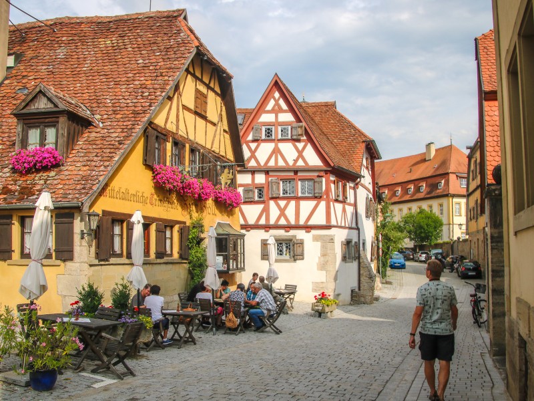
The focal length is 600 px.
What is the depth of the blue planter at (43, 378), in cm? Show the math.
Edges: (29, 378), (57, 378)
True size ≈ 37.3 cm
Size in the image = 57 − 29 = 28 px
Distance from the camera = focal length × true size / size in the image = 600 × 37.3 / 28 = 799.3 cm
